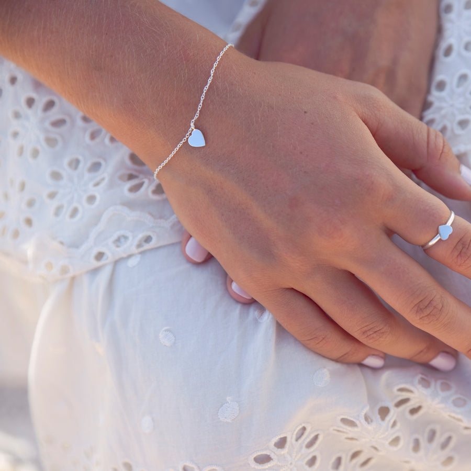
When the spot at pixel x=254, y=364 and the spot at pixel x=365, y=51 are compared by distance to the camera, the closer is the spot at pixel x=254, y=364.
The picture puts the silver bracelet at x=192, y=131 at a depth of two hundred fifty-three millimetres.
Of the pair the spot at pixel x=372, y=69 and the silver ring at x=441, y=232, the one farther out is the spot at pixel x=372, y=69.
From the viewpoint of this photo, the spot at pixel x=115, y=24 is two hundred fifty-six millimetres away.
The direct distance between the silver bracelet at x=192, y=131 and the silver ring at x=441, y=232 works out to ninety-seven millimetres.
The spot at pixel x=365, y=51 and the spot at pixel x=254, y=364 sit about one hundred forty-two millimetres from each other.
